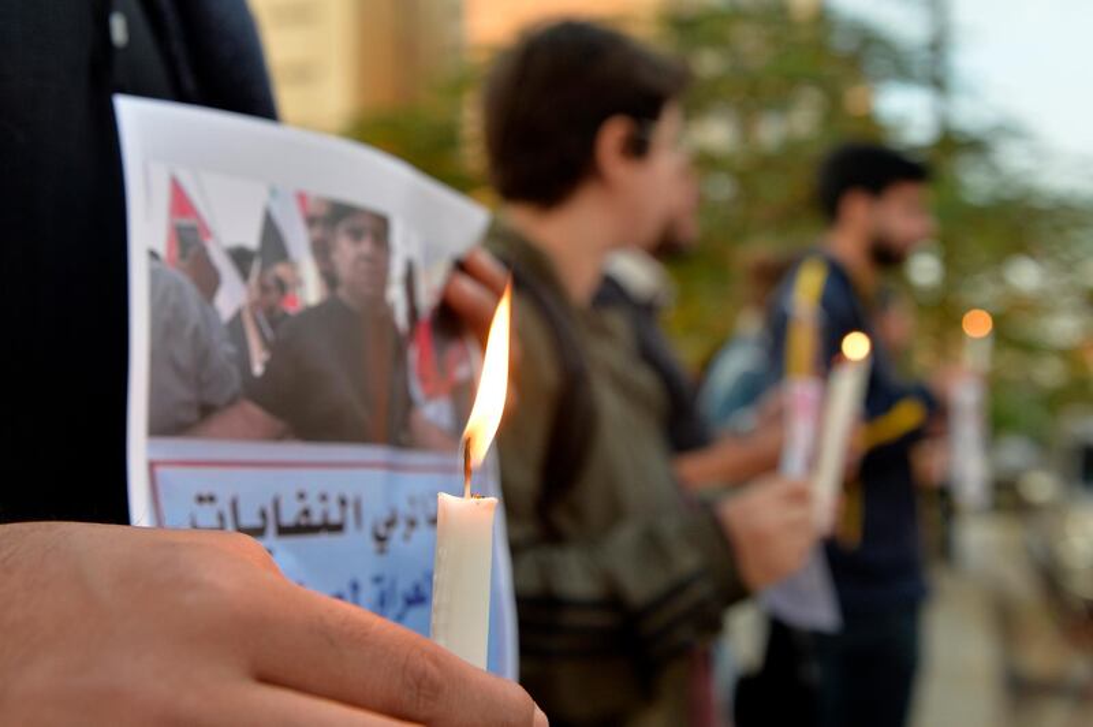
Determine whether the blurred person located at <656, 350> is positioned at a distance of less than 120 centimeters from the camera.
no
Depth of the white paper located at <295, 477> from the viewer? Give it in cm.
88 centimeters from the camera.
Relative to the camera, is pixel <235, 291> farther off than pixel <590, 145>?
no
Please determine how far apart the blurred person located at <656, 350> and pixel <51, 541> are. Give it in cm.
My estimate is 183 centimeters.
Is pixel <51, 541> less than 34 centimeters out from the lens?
no
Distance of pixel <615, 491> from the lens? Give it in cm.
Maybe 166 centimeters.
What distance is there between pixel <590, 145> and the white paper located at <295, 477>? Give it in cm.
The distance is about 116 centimeters.
